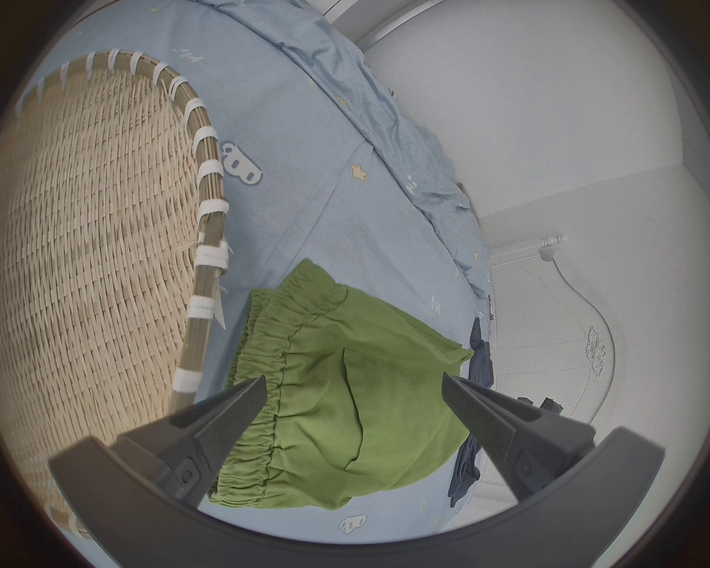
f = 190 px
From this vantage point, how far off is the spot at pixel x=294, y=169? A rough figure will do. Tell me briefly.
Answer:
Close to 0.20 m.
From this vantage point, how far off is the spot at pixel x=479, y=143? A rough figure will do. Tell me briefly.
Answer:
Close to 0.97 m.
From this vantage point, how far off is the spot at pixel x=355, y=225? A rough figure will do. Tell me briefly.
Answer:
Close to 0.25 m.
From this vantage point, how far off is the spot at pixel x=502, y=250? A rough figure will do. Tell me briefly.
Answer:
Close to 1.08 m.
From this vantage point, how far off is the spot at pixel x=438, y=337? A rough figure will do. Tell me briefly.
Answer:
Close to 0.37 m.
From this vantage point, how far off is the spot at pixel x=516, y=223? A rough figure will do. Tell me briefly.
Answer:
Close to 1.16 m.
